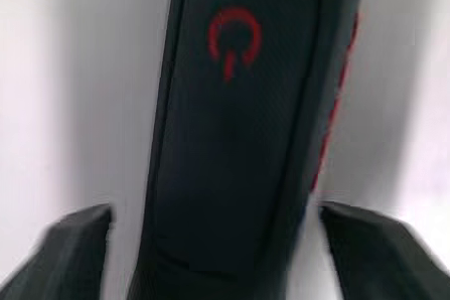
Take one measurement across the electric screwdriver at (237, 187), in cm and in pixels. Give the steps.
Actual size: about 3.6 cm
Edges: (149, 175), (307, 198)
Size in the image = sqrt((307 - 149)^2 + (198 - 175)^2) = 160 px
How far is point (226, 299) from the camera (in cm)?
8.9
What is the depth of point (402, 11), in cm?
8.7
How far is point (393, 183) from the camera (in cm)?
9.8
